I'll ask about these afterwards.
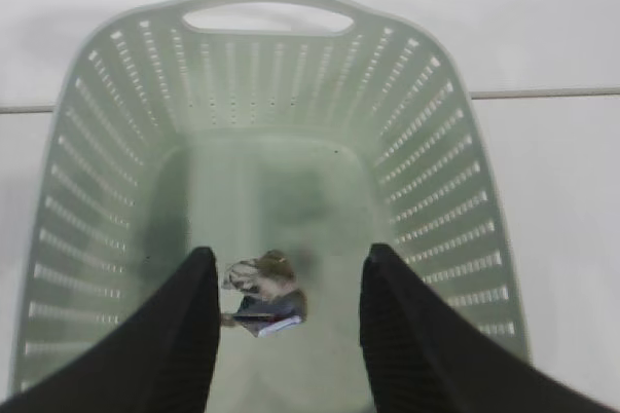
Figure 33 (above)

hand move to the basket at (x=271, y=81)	left 0.5 cm; up 0.6 cm; forward 13.1 cm
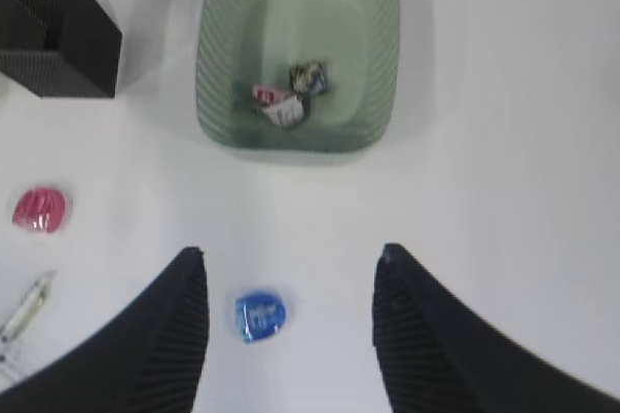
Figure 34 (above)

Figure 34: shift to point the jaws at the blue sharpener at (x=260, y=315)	left 1.9 cm; down 21.5 cm
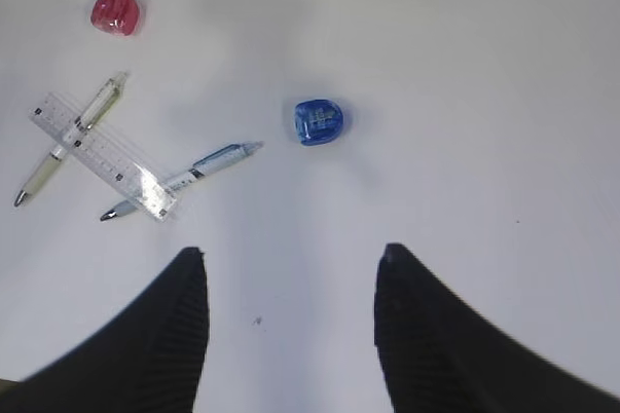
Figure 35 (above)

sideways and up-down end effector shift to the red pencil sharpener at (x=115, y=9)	left 14.9 cm; up 0.2 cm
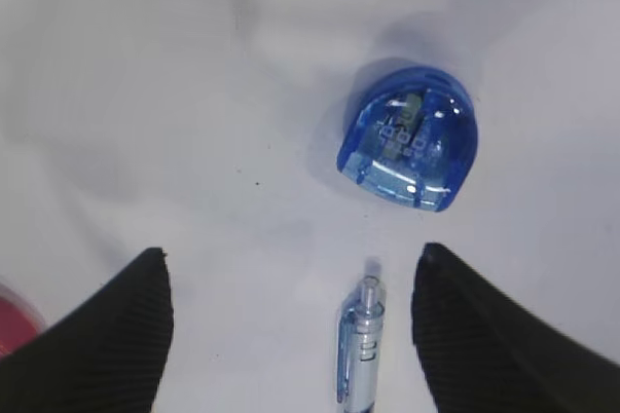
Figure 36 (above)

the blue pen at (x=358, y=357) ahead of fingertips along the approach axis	3.9 cm
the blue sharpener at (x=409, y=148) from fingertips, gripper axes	right 3.5 cm; up 1.6 cm; forward 3.0 cm
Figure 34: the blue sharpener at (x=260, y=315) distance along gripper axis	21.9 cm
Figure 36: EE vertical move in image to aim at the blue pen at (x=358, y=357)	down
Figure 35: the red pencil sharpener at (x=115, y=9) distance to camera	46.1 cm
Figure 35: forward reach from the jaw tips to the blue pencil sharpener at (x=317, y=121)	29.4 cm
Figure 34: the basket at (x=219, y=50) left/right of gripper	left
